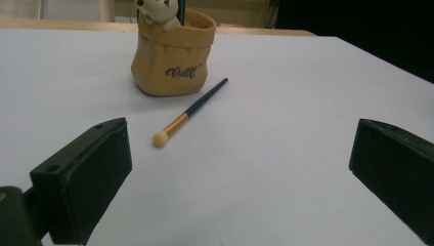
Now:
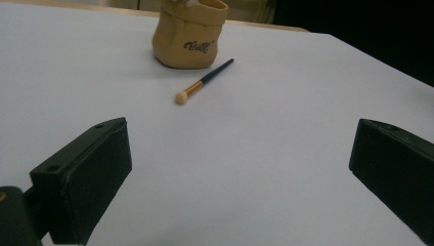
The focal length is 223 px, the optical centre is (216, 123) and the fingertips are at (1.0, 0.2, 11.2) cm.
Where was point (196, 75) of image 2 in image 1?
[183, 104]
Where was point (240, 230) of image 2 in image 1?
out of view
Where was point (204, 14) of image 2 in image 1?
[186, 37]
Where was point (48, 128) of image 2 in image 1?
out of view
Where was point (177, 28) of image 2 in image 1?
[156, 54]
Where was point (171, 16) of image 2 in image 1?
[148, 41]
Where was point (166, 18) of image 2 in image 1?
[143, 43]
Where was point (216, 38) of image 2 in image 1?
[204, 60]
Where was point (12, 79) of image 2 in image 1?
out of view
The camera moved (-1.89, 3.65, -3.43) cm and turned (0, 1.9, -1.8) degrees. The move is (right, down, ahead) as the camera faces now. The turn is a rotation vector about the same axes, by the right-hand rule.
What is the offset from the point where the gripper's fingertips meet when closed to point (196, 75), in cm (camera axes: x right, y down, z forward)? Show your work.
Match in image 1: (183, 104)
Lens distortion: small
Without the rotation = (183, 104) rotated by (0, -1.9, 1.8) degrees = (176, 103)
Disparity in y = 103 - 75 = 28 px
Pixels from centre = 103 - 123 = -20 px
Depth = (focal length × move down - pixels from centre × move ahead) / disparity = (223 × 3.65 - (-20) × (-3.43)) / 28 = (813.95 - 68.6) / 28 = 745.35 / 28 = 26.6 cm
Right of the camera = (x - centre x) × depth / focal length = (196 - 216) × 26.6 / 223 = -2.4 cm
Down from the camera = (y - centre y) × depth / focal length = (75 - 123) × 26.6 / 223 = -5.7 cm
From the fingertips = (right, down, depth) - fingertips = (-2.4, -5.7, 26.6) - (1.0, 0.2, 11.2) = (-3.4, -5.9, 15.4) cm
Would closing now pinch that exact spot? no
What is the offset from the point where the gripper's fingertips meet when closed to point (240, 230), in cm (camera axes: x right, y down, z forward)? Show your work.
Match in image 1: out of view, so can't triangulate
Depth by eye ≈ 14.0 cm
Right of the camera = (x - centre x) × depth / focal length = (240 - 216) × 14.0 / 223 = 1.5 cm
Down from the camera = (y - centre y) × depth / focal length = (230 - 123) × 14.0 / 223 = 6.7 cm
From the fingertips = (right, down, depth) - fingertips = (1.5, 6.7, 14.0) - (1.0, 0.2, 11.2) = (0.5, 6.5, 2.8) cm
Would closing now pinch that exact spot? no
